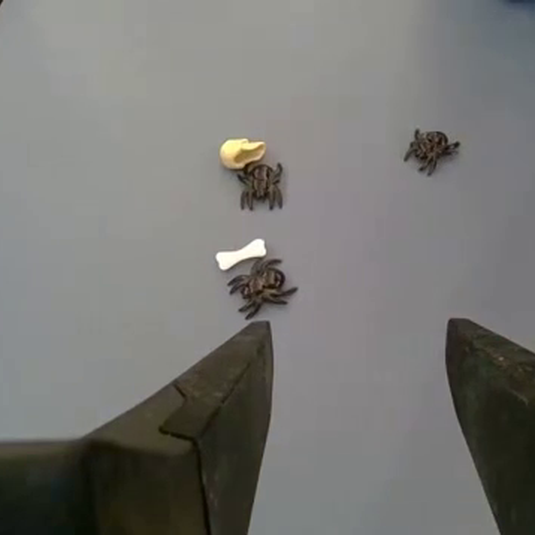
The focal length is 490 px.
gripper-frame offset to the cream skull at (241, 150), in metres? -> 0.05m to the left, then 0.02m up, then 0.17m forward
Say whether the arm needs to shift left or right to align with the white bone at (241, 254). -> left
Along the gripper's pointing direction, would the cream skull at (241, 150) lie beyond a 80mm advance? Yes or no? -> yes
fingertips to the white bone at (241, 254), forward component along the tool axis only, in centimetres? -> 14cm
